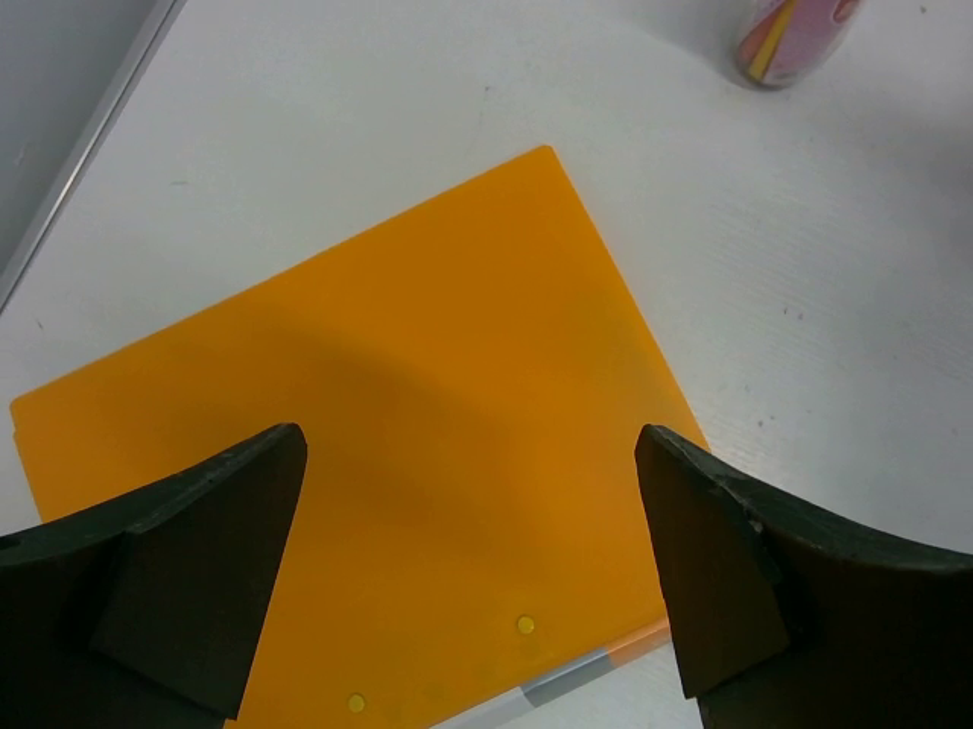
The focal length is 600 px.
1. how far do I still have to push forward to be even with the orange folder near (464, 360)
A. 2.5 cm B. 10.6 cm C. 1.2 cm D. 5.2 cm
B.
